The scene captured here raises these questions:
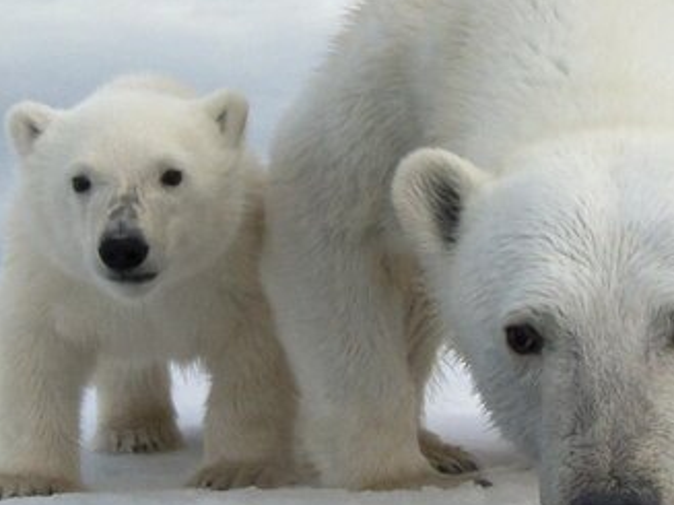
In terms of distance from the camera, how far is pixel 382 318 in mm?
4534

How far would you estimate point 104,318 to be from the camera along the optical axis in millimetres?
5109

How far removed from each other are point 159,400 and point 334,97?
2.13 m

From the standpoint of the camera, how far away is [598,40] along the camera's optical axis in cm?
365

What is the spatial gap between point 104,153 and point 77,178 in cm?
11

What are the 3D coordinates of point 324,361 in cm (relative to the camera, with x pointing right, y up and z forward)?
(-4, -31, 452)

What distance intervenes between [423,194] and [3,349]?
87.4 inches

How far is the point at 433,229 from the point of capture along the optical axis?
341 centimetres

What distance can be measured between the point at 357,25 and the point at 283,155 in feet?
1.44

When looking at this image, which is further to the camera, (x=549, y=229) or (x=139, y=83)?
(x=139, y=83)

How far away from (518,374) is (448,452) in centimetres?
236

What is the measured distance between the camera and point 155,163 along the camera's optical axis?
4919 mm

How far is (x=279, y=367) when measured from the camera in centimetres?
514

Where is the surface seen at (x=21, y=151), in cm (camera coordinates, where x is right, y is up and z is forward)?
(-106, 34, 532)

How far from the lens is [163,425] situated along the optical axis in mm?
6184

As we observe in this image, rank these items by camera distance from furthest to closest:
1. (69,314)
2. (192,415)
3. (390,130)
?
(192,415) > (69,314) > (390,130)

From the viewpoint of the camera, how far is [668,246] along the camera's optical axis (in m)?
2.92

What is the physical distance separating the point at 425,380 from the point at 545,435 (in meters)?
2.51

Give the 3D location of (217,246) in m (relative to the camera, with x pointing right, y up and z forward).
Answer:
(-0.38, 0.02, 5.03)

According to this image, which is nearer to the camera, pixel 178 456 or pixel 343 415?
pixel 343 415

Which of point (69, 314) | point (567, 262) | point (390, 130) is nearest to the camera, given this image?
point (567, 262)

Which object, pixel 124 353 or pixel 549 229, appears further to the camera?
pixel 124 353

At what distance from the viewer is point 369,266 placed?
4.50m
